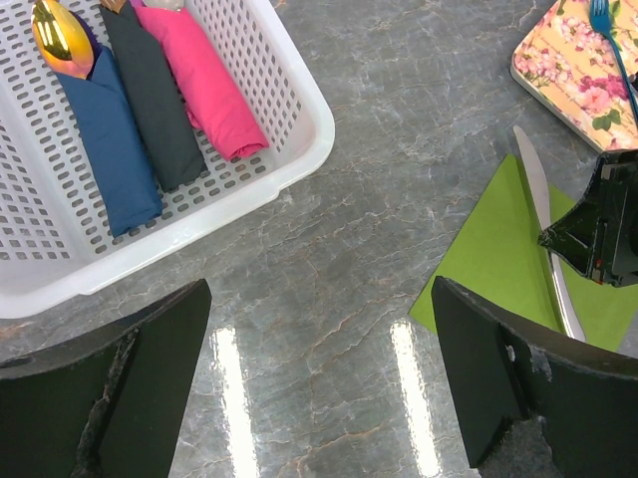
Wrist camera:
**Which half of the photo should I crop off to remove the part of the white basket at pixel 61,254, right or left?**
left

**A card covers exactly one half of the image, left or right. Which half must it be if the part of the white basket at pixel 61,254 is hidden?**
left

